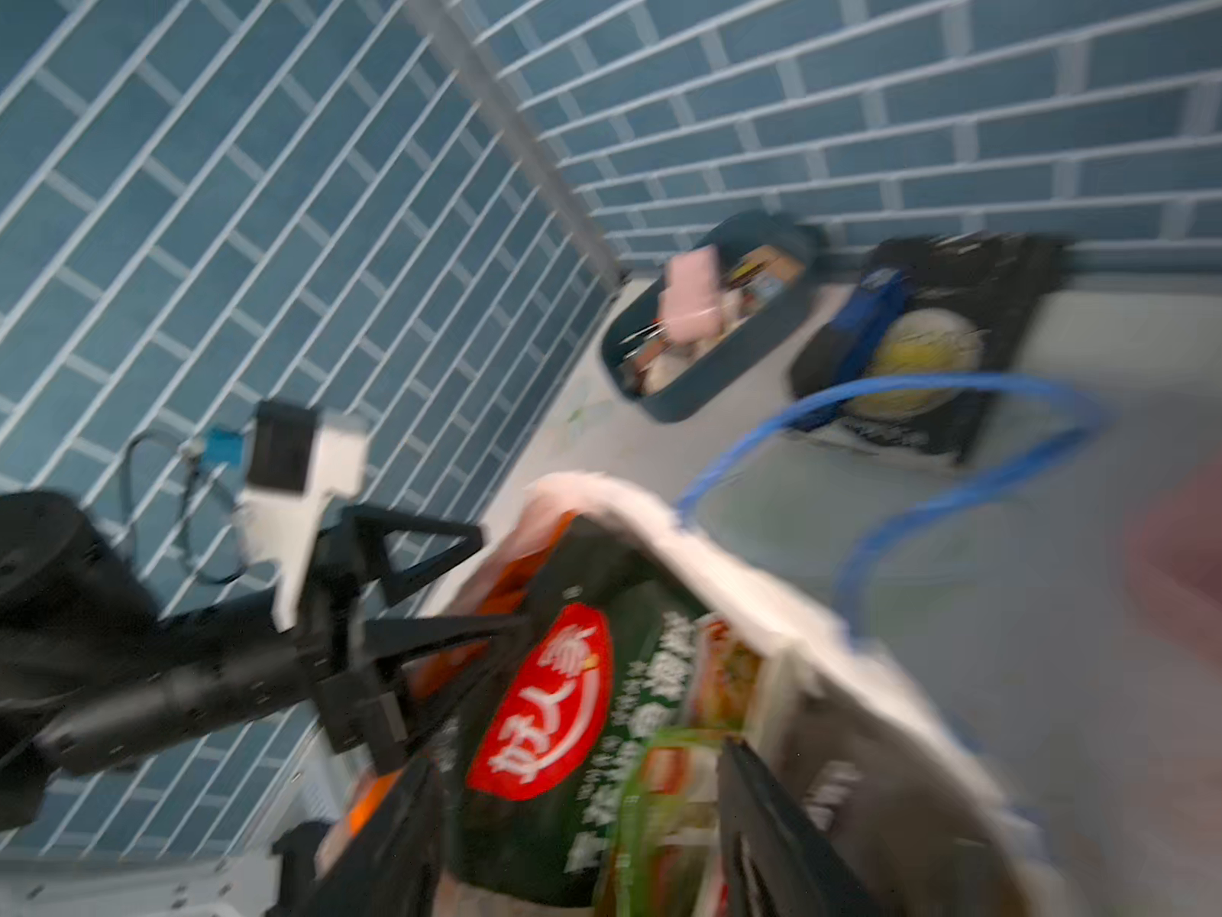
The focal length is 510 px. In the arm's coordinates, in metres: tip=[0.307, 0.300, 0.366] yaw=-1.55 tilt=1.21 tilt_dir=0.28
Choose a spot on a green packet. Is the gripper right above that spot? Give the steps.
Green packet: at (538, 750)
Where the gripper would land: (891, 868)
Offset right in the picture ≈ -0.129 m
Offset up in the picture ≈ 0.044 m
Picture right, in the arm's axes = (cos(yaw), sin(yaw)) = (cos(-1.55), sin(-1.55)) = (0.021, -1.000)
Picture up, in the arm's axes = (-sin(yaw), cos(yaw)) = (1.000, 0.021)
Move = offset right × picture right + offset up × picture up = -0.129 × (0.021, -1.000) + 0.044 × (1.000, 0.021) = (0.041, 0.130) m
New position = tip + move = (0.307, 0.300) + (0.041, 0.130) = (0.348, 0.430) m
Distance to move = √(0.041² + 0.130²) = 0.136 m
Lined up (within 0.02 m)? 0.136 ≥ 0.02, so no
